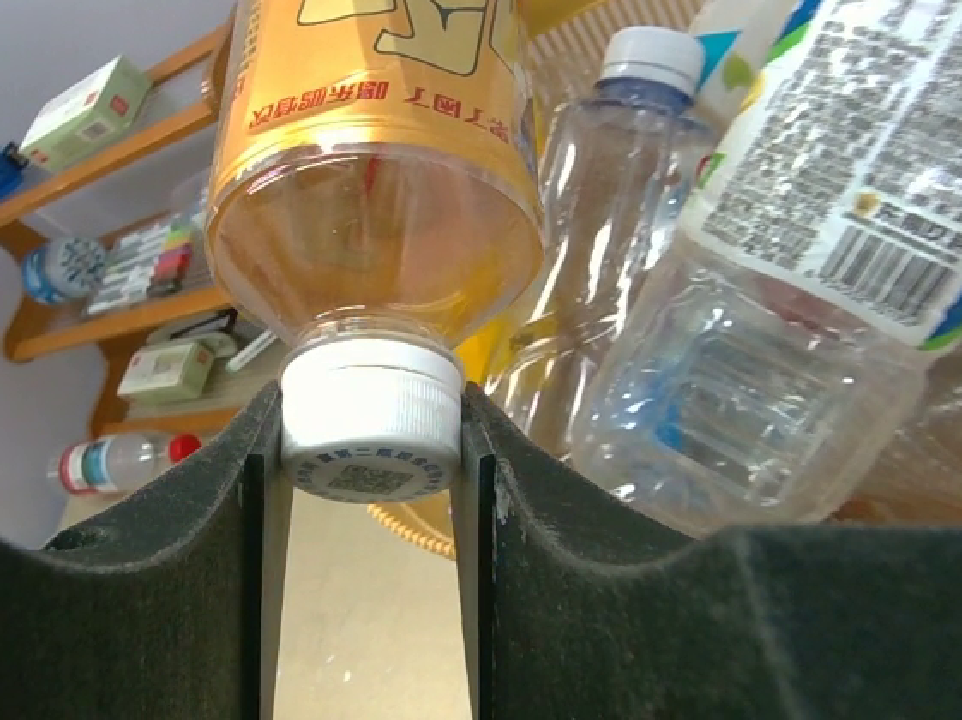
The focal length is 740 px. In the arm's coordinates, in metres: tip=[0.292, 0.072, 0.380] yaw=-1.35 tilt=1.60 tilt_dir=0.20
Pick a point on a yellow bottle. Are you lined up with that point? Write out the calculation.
Yellow bottle: pixel (374, 232)
Going straight down, the gripper lands at: (373, 397)
Gap right in the image: about 0.024 m
Gap up in the image: about 0.006 m
Image right, in the arm's axes = (cos(yaw), sin(yaw)) = (cos(-1.35), sin(-1.35)) = (0.219, -0.976)
Image up, in the arm's axes = (-sin(yaw), cos(yaw)) = (0.976, 0.219)
Move = gap right * image right + gap up * image up = 0.024 * (0.219, -0.976) + 0.006 * (0.976, 0.219) = (0.011, -0.022) m
Goal = tip + move = (0.292, 0.072) + (0.011, -0.022) = (0.303, 0.050) m
Length of the move = sqrt(0.011^2 + (-0.022)^2) = 0.025 m
Lined up (within 0.02 m)? 0.025 >= 0.02, so no
